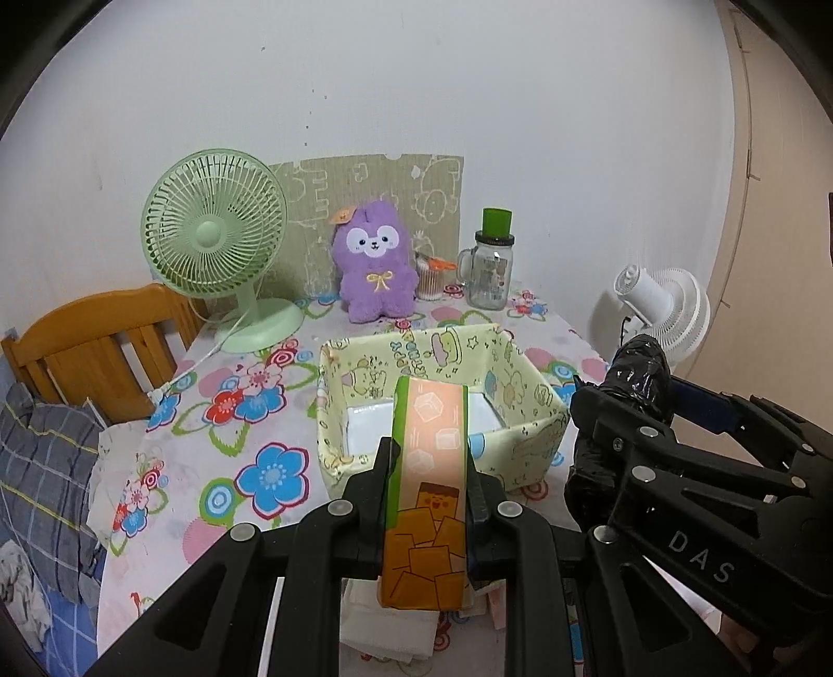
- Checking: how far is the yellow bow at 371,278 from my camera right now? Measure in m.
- About 0.512 m
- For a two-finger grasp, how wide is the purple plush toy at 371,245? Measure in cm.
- About 12.1 cm
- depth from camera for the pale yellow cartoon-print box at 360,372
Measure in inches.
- About 13.1 in
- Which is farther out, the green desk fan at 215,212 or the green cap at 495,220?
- The green cap
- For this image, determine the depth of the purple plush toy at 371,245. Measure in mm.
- About 510 mm
